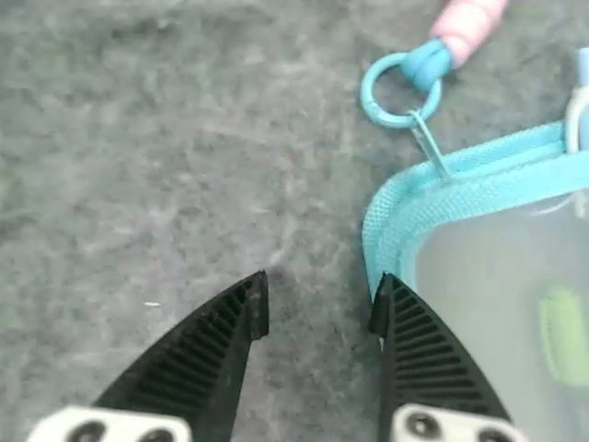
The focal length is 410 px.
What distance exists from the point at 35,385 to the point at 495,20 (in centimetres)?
17.5

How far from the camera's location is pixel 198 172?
0.397 ft

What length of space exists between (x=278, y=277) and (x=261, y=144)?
42 millimetres

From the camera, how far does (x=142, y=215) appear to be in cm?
11.9

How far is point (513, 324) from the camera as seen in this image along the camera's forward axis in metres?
0.165

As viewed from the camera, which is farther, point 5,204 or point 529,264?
point 529,264

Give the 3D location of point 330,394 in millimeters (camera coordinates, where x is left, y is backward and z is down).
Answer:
(-9, -146, 61)

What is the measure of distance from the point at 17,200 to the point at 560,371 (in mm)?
208

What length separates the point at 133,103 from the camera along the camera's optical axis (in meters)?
0.113

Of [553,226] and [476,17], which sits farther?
[553,226]

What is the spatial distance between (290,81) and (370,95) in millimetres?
25

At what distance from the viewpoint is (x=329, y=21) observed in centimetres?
12.4

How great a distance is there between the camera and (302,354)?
140mm

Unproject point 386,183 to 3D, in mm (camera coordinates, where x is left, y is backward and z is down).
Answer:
(-27, -135, -12)

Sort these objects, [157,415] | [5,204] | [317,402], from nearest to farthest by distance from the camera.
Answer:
[157,415] < [5,204] < [317,402]

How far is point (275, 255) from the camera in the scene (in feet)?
0.432

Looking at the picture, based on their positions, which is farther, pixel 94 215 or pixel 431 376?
pixel 94 215

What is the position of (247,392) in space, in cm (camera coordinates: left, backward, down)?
(1.9, -13.7, 5.7)

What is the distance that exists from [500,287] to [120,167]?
14.0 centimetres

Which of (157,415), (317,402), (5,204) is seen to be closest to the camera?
(157,415)

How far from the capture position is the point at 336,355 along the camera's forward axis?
144mm

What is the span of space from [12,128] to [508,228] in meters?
0.162

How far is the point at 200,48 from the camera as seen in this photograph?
0.380ft
